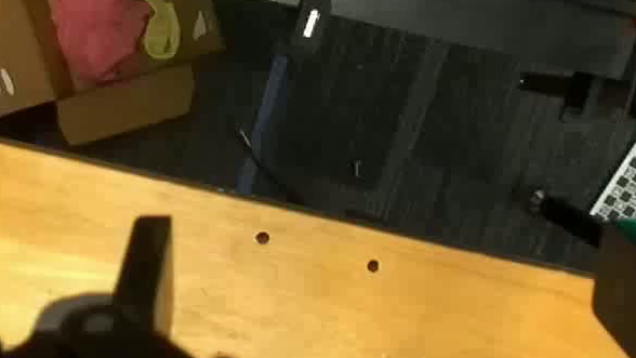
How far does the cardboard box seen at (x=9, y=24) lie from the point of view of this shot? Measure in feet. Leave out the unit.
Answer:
3.9
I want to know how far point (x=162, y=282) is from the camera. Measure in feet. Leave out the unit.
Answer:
0.4
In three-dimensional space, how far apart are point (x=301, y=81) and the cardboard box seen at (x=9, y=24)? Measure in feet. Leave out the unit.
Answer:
1.7
